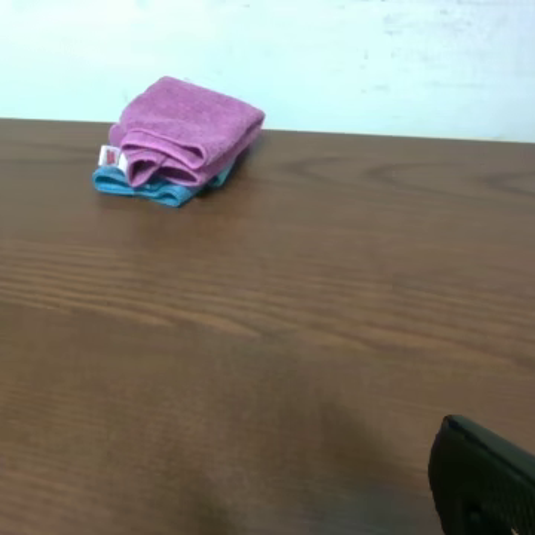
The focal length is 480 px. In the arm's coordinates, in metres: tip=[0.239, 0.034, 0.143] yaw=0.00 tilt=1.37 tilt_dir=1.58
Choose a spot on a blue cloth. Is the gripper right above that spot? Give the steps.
Blue cloth: pixel (164, 192)
Where the gripper would land: below the picture
Gap right in the picture ~ -0.043 m
Gap up in the picture ~ 0.356 m
Picture right, in the arm's axes = (cos(yaw), sin(yaw)) = (cos(0.00), sin(0.00)) = (1.000, 0.000)
Picture up, in the arm's axes = (-sin(yaw), cos(yaw)) = (0.000, 1.000)
Move = gap right * picture right + gap up * picture up = -0.043 * (1.000, 0.000) + 0.356 * (0.000, 1.000) = (-0.043, 0.356) m
Goal = tip + move = (0.239, 0.034) + (-0.043, 0.356) = (0.196, 0.390) m
Distance to move = sqrt((-0.043)**2 + 0.356**2) = 0.359 m
Lined up (within 0.02 m)? 0.359 >= 0.02, so no
